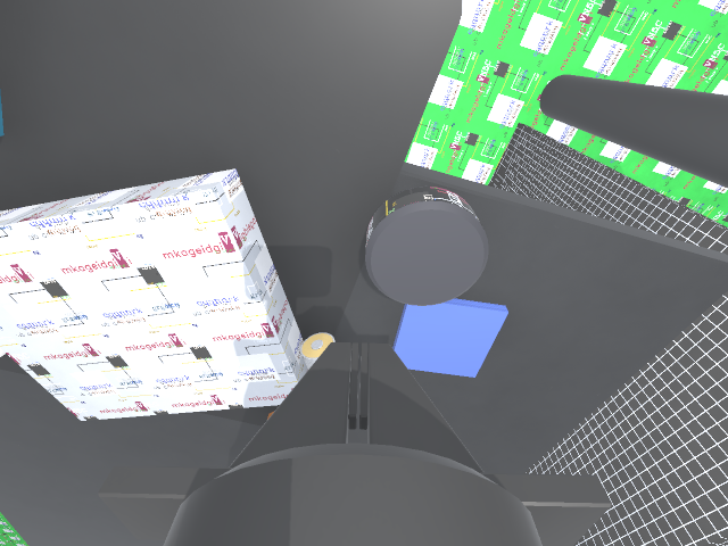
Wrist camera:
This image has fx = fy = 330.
viewer distance to the tile at pixel (448,336):
0.304 m
point (633,324) depth:
0.300 m
3D distance between the can at pixel (425,247) and the box at pixel (148,300):
0.207 m
front-most of point (542,158), the can at pixel (425,247):
the can at pixel (425,247)
deeper of point (353,312) and the box at pixel (148,300):
point (353,312)
point (131,451) depth estimate:
0.459 m
